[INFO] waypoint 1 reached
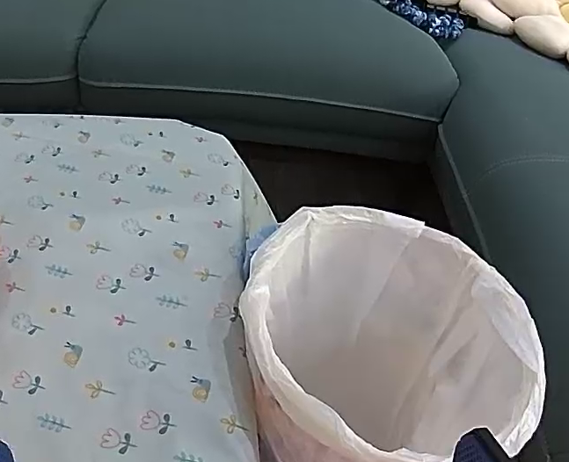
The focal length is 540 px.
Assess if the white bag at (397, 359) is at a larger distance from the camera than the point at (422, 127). no
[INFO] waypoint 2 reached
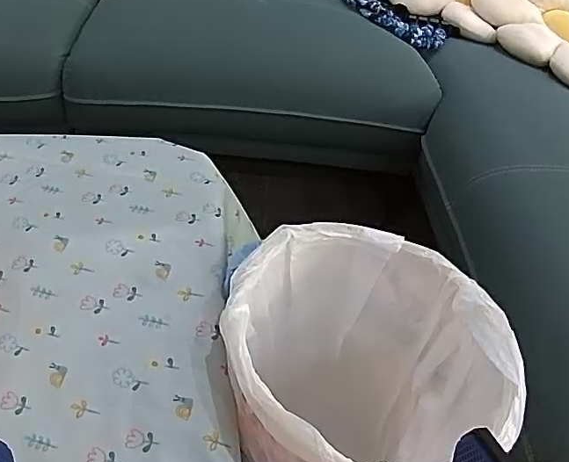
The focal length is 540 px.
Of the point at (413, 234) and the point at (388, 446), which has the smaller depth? the point at (388, 446)
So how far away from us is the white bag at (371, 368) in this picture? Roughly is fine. 0.57 m
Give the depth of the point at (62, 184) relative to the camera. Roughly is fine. 0.52 m
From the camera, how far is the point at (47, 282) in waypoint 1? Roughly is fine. 0.41 m
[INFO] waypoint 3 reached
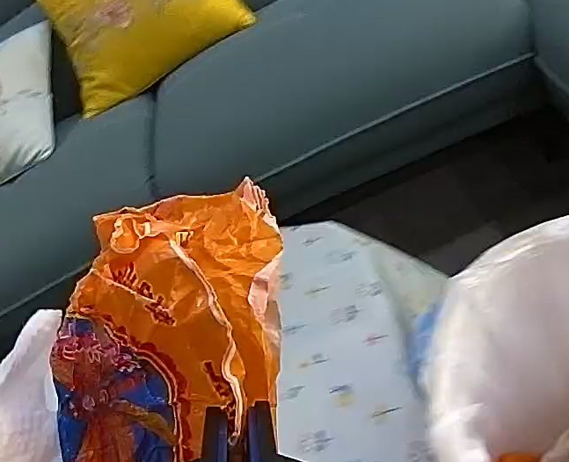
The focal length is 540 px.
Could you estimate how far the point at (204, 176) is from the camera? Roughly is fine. 0.86 m
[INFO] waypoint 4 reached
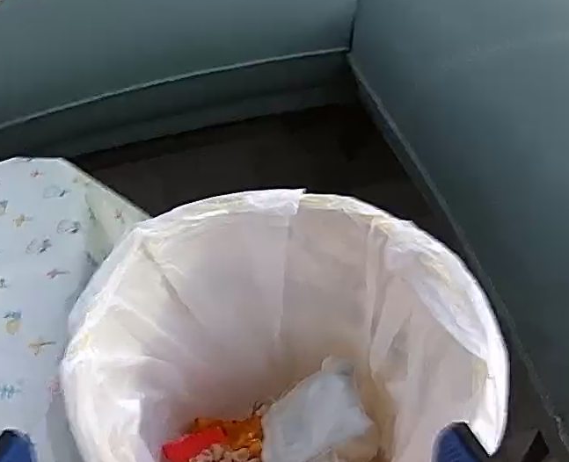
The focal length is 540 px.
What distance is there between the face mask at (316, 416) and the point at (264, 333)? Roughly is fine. 0.10 m
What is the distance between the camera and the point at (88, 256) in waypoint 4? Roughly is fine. 0.40 m
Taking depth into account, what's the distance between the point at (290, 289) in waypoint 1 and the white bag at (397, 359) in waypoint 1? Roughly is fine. 0.15 m
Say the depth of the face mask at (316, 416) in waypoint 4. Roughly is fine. 0.39 m
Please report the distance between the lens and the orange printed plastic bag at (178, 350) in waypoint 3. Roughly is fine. 0.13 m
